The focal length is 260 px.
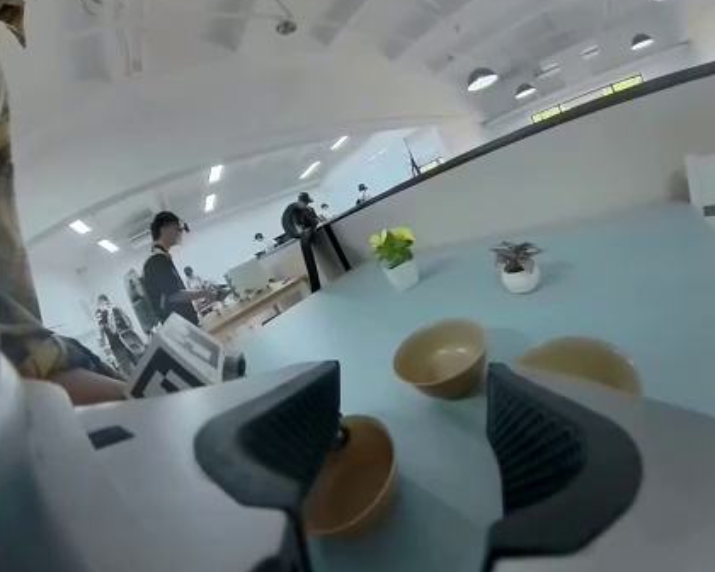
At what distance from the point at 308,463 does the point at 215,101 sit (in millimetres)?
3739

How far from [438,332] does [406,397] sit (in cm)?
9.3

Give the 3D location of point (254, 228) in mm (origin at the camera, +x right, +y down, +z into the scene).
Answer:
(-2170, -1124, 5255)

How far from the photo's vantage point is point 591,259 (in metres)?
0.317

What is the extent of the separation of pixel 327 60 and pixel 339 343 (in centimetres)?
427.6

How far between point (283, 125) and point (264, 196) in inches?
95.11

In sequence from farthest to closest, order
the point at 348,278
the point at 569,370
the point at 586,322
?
the point at 348,278 → the point at 586,322 → the point at 569,370

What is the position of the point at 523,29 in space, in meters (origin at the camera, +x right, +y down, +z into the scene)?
(2.748, -4.552, 2.515)

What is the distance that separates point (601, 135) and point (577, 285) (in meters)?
0.385

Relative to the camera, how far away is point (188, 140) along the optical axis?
2518 millimetres

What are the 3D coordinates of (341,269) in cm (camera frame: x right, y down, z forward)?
(-8.9, -8.7, 141.5)

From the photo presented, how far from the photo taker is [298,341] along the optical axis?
0.673 meters

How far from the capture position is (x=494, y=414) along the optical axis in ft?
0.278

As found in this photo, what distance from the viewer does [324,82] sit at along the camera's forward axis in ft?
10.183

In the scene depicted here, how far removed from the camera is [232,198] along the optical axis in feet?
16.131

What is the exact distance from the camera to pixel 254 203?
203.62 inches

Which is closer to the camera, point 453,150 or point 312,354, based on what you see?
point 312,354

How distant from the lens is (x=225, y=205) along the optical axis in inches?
193.25

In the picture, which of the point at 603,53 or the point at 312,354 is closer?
the point at 312,354

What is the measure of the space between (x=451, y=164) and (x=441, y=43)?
15.243 feet

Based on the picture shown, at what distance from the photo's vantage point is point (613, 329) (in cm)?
19.9

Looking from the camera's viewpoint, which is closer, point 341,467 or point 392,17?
point 341,467

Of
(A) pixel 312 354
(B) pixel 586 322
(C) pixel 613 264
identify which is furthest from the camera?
(A) pixel 312 354
